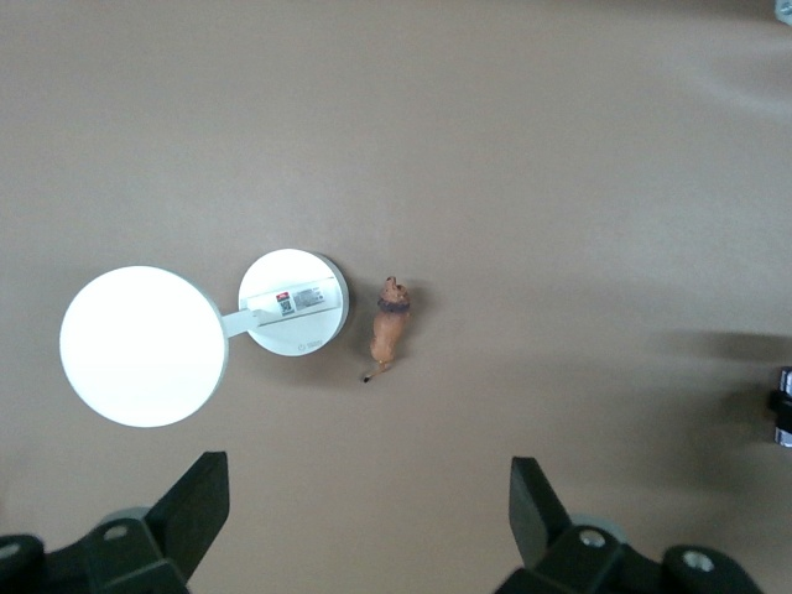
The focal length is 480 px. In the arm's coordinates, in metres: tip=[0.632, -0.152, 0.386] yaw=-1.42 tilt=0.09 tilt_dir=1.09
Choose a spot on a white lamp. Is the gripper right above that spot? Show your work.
White lamp: pixel (144, 337)
Going straight down, the gripper lands at: (417, 345)
Gap right in the picture ≈ -0.186 m
Gap up in the picture ≈ 0.034 m
Picture right, in the arm's axes = (cos(yaw), sin(yaw)) = (cos(-1.42), sin(-1.42)) = (0.150, -0.989)
Picture up, in the arm's axes = (-sin(yaw), cos(yaw)) = (0.989, 0.150)
Move = gap right · picture right + gap up · picture up = -0.186 · (0.150, -0.989) + 0.034 · (0.989, 0.150) = (0.006, 0.189) m
Target = tip + move = (0.632, -0.152) + (0.006, 0.189) = (0.638, 0.037) m
Length of the move = √(0.006² + 0.189²) = 0.189 m
Lined up (within 0.02 m)? 0.189 ≥ 0.02, so no
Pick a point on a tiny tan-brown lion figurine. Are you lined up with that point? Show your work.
Tiny tan-brown lion figurine: pixel (391, 318)
Going straight down, the gripper lands at: (417, 345)
Gap right in the picture ≈ -0.023 m
Gap up in the picture ≈ 0.035 m
Picture right, in the arm's axes = (cos(yaw), sin(yaw)) = (cos(-1.42), sin(-1.42)) = (0.150, -0.989)
Picture up, in the arm's axes = (-sin(yaw), cos(yaw)) = (0.989, 0.150)
Move = gap right · picture right + gap up · picture up = -0.023 · (0.150, -0.989) + 0.035 · (0.989, 0.150) = (0.031, 0.028) m
Target = tip + move = (0.632, -0.152) + (0.031, 0.028) = (0.663, -0.124) m
Length of the move = √(0.031² + 0.028²) = 0.042 m
Lined up (within 0.02 m)? 0.042 ≥ 0.02, so no
